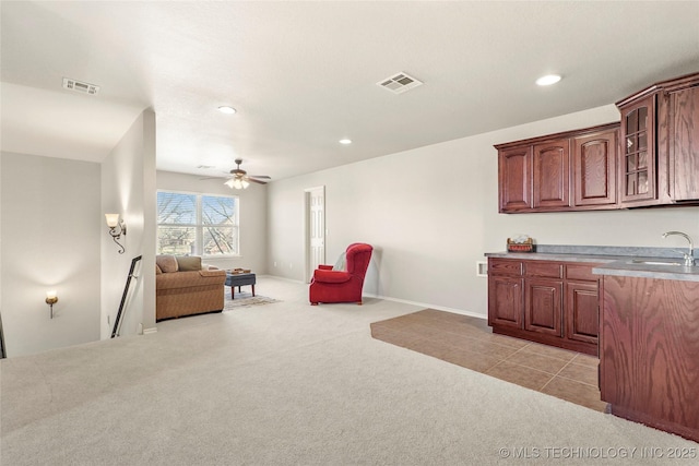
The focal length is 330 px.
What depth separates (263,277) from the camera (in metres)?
8.78

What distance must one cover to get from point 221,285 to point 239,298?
1.21 metres

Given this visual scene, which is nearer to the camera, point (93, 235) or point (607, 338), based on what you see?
point (607, 338)

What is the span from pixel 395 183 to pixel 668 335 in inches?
167

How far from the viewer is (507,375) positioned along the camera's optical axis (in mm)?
2768

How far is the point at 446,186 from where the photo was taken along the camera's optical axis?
16.5 feet

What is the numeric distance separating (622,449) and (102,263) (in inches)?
318

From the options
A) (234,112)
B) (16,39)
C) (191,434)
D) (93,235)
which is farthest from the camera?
(93,235)

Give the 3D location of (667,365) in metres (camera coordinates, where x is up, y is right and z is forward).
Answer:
(-0.80, 1.93, 1.99)

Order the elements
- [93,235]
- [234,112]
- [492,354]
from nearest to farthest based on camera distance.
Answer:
[492,354] < [234,112] < [93,235]

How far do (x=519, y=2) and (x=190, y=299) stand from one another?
479 cm

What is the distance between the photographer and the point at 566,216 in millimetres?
3908

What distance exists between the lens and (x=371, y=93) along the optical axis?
10.9ft

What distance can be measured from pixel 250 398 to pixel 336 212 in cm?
498

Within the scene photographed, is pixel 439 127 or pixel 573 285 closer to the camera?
pixel 573 285

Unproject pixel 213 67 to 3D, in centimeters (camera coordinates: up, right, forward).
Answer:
(139, -114, 276)

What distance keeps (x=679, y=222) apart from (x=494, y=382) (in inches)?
97.0

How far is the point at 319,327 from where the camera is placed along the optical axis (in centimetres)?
413

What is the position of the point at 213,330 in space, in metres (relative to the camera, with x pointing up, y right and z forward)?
(-1.19, -1.66, 4.04)

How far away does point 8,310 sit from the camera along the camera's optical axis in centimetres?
572

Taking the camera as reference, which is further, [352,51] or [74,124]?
[74,124]

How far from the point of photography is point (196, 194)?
805 cm

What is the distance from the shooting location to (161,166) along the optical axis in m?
6.96
